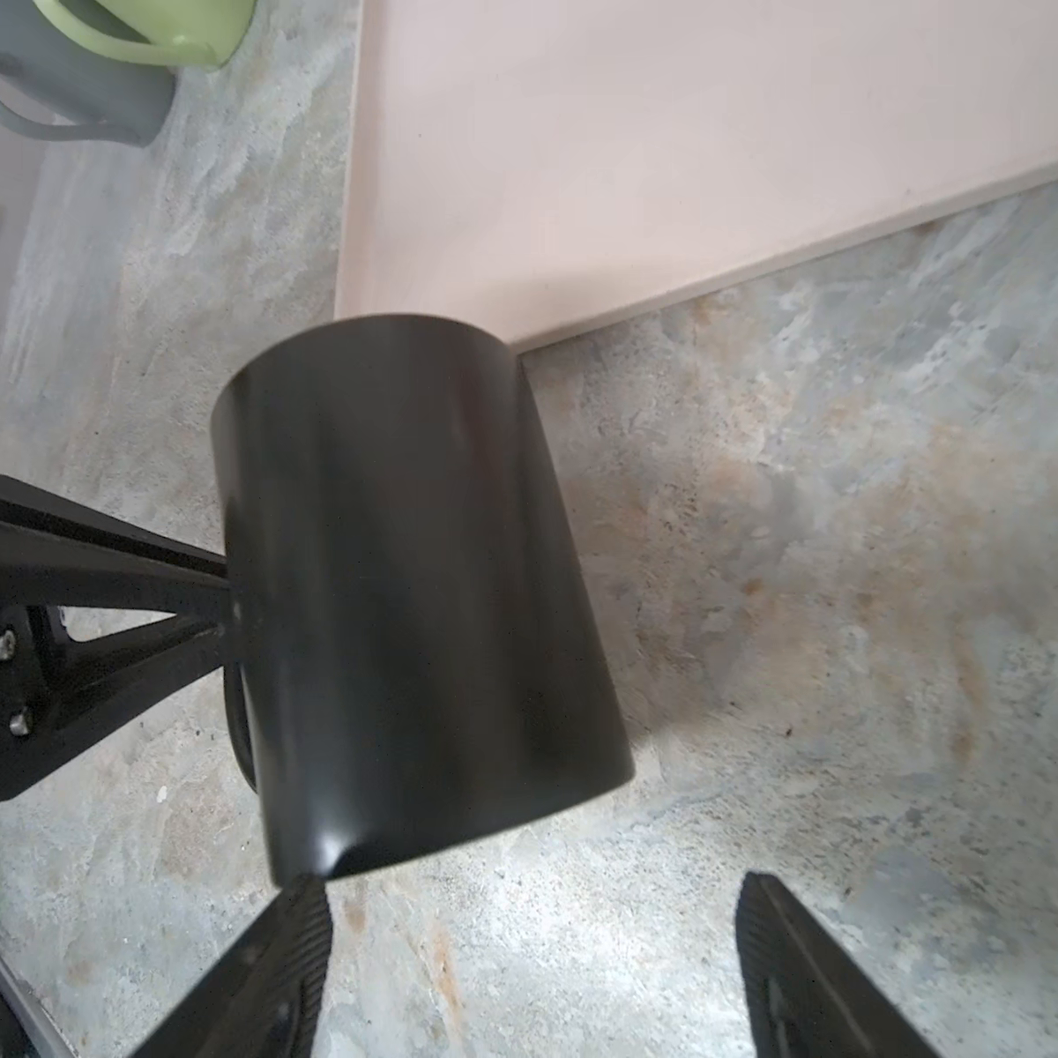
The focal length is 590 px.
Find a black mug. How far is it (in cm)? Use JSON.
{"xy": [414, 641], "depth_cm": 12.0}
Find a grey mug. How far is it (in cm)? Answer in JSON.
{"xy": [115, 97], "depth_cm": 39.5}
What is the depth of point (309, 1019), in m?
0.086
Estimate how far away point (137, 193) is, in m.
0.435
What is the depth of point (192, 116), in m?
0.403
